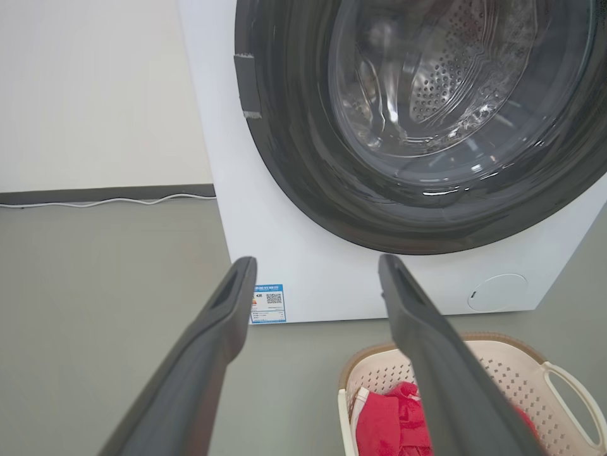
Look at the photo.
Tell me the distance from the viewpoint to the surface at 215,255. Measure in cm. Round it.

72cm

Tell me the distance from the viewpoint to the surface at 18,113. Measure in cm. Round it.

75cm

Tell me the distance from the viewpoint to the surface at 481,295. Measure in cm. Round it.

52cm

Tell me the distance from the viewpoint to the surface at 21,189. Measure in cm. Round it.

85cm

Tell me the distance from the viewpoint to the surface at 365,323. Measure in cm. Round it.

59cm

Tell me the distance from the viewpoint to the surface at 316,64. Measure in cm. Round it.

30cm

